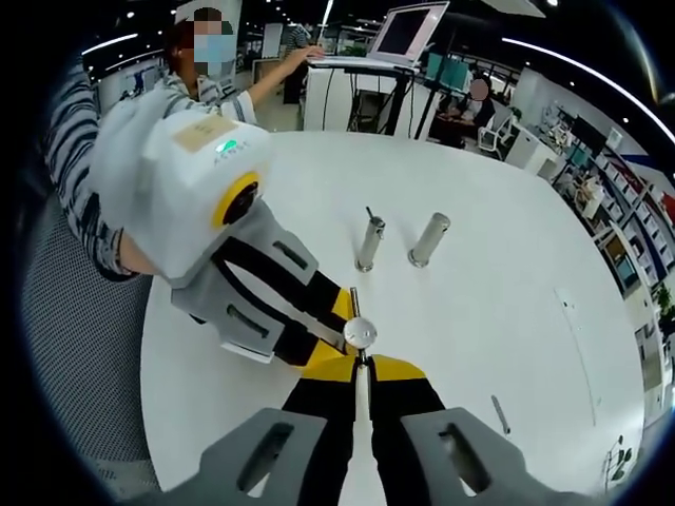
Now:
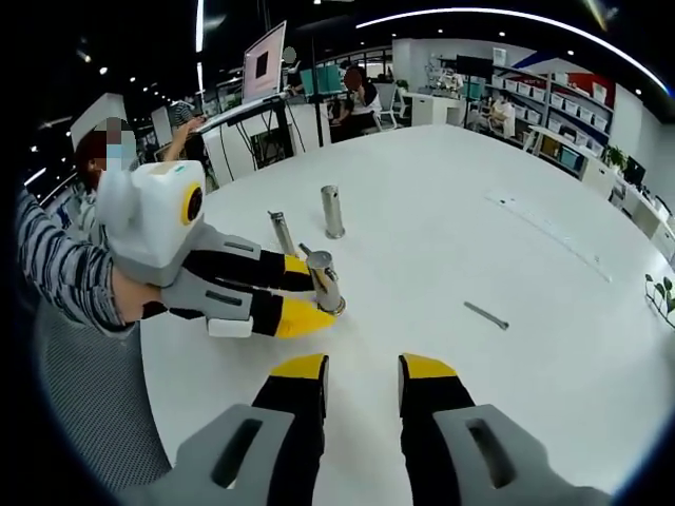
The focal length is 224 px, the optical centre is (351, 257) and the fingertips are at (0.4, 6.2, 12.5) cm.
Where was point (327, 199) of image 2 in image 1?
[434, 228]
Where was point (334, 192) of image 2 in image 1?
[446, 226]
